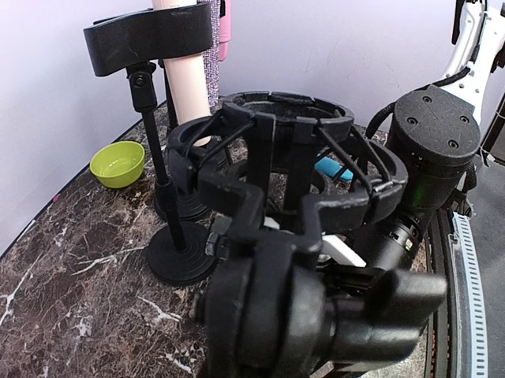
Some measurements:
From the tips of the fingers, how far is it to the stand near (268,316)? 1.7 inches away.
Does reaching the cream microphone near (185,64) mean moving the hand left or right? Left for the cream microphone near (185,64).
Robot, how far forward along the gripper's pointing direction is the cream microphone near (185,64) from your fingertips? 6.2 inches in the pointing direction.
